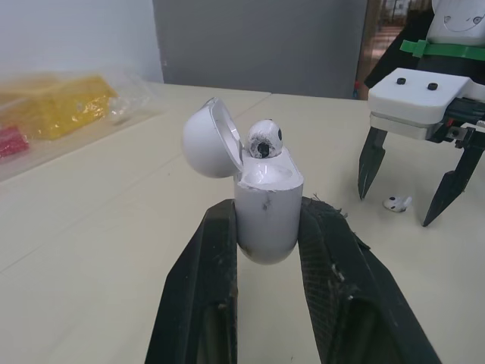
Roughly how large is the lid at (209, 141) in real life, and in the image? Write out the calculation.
Real size ~ 2.0 cm
Endpoints: (196, 112), (226, 176)
Size in pixels = sqrt((226 - 196)**2 + (176 - 112)**2) = 71 px
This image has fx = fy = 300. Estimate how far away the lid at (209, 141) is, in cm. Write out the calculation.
Depth = focal length * real size / size in pixels = 300 * 2.0 / 71 = 8.5 cm
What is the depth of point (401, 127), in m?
0.183
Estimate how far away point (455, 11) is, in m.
0.200
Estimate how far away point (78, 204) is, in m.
0.292
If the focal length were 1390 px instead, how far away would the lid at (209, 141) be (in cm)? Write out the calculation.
Depth = focal length * real size / size in pixels = 1390 * 2.0 / 71 = 39.2 cm
